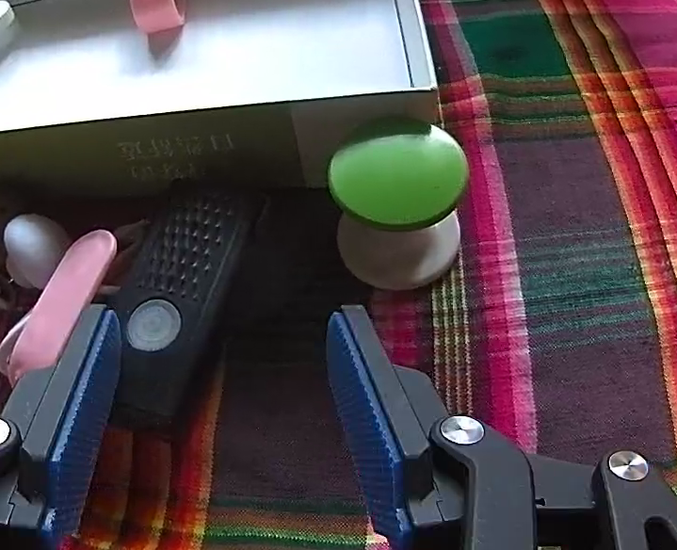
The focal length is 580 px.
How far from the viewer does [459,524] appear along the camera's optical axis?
7.4cm

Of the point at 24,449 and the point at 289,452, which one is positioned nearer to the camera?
the point at 24,449

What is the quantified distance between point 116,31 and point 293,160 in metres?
0.130

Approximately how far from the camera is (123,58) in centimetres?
21.4

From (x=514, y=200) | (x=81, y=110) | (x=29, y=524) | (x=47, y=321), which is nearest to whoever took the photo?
(x=29, y=524)

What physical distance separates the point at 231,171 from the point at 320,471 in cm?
8.6

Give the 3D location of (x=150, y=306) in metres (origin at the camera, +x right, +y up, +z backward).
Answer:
(-0.043, -0.008, -0.130)

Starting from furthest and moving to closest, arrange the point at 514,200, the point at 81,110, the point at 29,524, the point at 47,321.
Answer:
the point at 81,110, the point at 514,200, the point at 47,321, the point at 29,524

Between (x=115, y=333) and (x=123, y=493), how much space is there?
0.048 meters

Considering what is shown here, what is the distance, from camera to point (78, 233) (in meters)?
0.171

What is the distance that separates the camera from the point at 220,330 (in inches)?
5.91

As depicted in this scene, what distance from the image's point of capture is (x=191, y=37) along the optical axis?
0.216m

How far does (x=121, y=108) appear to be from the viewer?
198mm

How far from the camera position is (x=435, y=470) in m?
0.083

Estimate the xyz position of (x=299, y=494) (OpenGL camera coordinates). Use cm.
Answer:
(-0.7, -5.1, -12.7)

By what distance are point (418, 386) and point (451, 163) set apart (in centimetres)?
6.0

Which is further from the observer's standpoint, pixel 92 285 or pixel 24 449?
pixel 92 285

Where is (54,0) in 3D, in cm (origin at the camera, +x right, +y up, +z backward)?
(-14.4, 14.0, -24.7)

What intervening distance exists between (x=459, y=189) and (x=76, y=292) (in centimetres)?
9.5

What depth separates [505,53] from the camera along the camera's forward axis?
195mm

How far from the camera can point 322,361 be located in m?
0.144

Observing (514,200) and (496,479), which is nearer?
(496,479)

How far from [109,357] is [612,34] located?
0.682ft
